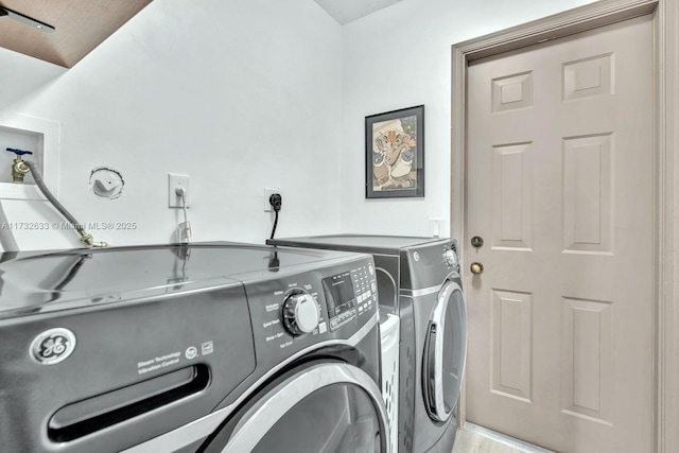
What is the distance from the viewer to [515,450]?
1640 millimetres

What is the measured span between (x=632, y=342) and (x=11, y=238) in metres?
2.26

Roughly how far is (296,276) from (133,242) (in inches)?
33.0

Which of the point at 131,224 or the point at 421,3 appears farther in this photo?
the point at 421,3

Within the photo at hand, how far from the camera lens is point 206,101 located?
1325 mm

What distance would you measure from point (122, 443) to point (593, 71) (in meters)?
2.04

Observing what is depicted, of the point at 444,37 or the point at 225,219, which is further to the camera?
the point at 444,37

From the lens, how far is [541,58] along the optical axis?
5.30 feet

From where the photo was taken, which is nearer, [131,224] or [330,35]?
[131,224]

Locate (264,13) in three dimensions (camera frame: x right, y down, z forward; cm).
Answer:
(-36, -102, 158)

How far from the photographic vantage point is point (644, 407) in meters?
1.42

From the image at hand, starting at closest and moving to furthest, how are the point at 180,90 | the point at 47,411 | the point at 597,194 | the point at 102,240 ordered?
the point at 47,411 < the point at 102,240 < the point at 180,90 < the point at 597,194

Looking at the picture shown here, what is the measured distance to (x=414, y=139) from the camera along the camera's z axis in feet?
6.07

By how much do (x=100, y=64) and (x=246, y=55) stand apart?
2.03 ft

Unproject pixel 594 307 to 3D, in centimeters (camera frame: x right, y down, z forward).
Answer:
(117, 37, 152)

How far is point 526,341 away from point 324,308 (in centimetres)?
150

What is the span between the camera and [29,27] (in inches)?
29.8

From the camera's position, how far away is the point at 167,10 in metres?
1.20

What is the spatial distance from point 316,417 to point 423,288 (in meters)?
0.65

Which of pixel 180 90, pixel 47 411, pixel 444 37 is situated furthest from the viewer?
pixel 444 37

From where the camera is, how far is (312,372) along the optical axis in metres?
0.54

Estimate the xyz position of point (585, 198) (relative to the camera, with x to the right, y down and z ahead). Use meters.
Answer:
(1.13, -0.13, 1.53)

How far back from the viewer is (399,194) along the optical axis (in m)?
1.90
